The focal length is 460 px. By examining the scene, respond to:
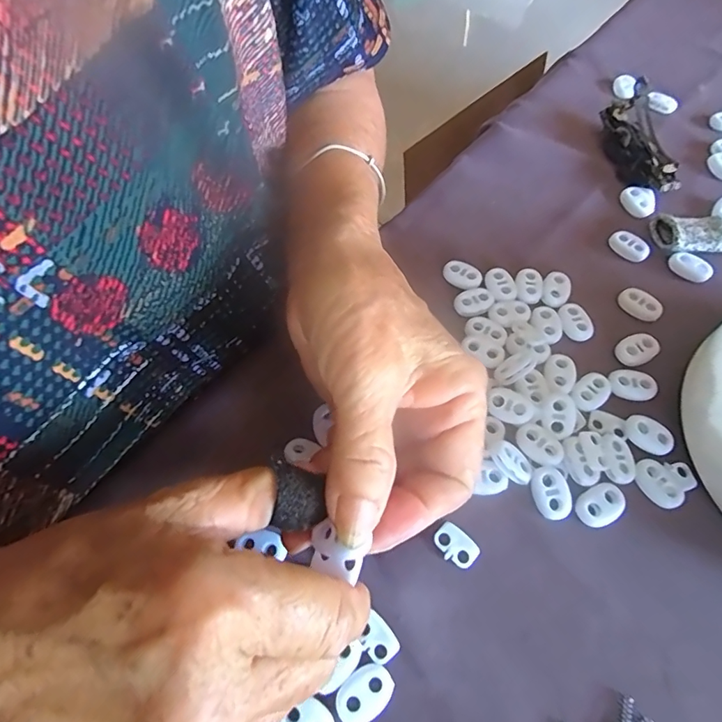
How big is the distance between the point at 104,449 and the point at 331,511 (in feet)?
0.389

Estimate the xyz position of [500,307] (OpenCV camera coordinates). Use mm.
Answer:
(77, -29, 250)

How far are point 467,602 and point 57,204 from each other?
20.7 centimetres

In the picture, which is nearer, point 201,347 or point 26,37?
point 26,37

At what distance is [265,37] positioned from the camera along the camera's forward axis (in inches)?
7.68

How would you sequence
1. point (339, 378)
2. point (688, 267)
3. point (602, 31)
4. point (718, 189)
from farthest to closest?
point (602, 31), point (718, 189), point (688, 267), point (339, 378)

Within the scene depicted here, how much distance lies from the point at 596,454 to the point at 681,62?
355 mm

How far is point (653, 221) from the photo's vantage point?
277 millimetres

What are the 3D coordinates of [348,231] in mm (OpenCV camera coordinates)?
(-5, -51, 178)

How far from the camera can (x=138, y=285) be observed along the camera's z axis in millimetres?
172

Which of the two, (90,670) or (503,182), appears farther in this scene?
(503,182)

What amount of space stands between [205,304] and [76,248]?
57 mm

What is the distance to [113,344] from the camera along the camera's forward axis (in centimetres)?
18.4

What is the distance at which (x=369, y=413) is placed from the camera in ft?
0.483

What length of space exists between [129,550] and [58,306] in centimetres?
8.9

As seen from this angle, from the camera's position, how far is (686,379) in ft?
0.725

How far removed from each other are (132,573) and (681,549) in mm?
212

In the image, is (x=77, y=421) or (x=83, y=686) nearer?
(x=83, y=686)

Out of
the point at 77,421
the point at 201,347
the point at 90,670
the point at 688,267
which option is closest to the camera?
the point at 90,670

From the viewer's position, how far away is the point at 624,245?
0.884 feet

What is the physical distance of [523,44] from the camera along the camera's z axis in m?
1.385

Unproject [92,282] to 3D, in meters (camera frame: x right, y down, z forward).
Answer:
(-0.094, -0.027, 0.160)

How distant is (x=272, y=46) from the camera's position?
200 millimetres
